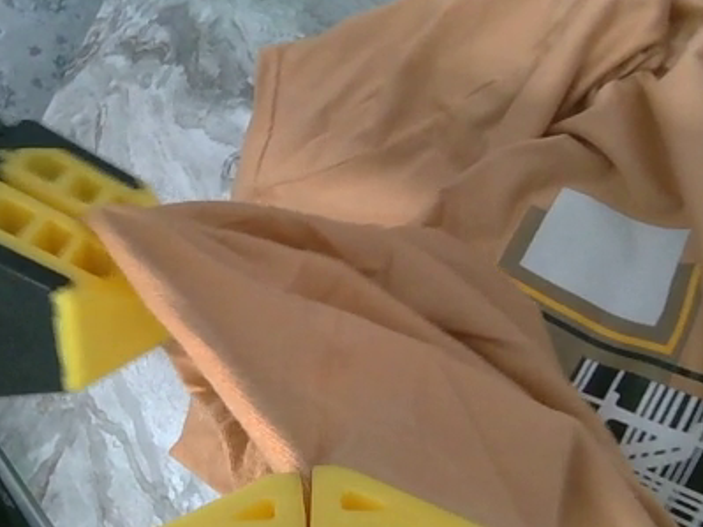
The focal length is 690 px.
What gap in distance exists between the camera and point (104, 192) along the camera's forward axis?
0.185m

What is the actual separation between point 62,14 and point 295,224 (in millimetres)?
642

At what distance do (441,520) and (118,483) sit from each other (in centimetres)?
40.4

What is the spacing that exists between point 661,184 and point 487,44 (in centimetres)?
12.0

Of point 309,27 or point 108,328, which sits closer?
point 108,328

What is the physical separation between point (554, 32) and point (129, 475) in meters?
0.351

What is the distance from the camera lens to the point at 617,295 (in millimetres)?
287

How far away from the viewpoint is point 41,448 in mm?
488

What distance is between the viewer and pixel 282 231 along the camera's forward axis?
0.605 feet

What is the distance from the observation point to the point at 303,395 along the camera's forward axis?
0.116 m

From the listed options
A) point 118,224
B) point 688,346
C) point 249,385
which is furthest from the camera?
point 688,346

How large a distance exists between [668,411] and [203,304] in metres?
0.193

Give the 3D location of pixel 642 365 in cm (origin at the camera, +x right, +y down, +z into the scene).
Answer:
(10.9, 3.8, 26.9)

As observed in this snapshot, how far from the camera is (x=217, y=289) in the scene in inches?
5.36

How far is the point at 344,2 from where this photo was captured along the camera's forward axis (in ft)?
1.501

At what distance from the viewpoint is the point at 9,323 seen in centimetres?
16.3

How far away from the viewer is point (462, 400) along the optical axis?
160 mm

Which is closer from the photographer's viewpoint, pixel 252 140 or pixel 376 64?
pixel 376 64

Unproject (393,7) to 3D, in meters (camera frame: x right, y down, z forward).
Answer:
(0.025, -0.154, 0.412)

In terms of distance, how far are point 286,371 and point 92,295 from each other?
65mm

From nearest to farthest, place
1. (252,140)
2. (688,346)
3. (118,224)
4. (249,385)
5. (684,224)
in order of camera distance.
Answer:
1. (249,385)
2. (118,224)
3. (688,346)
4. (684,224)
5. (252,140)

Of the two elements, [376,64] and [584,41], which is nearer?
[584,41]

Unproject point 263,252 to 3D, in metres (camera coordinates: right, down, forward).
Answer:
(-0.021, -0.003, 0.164)
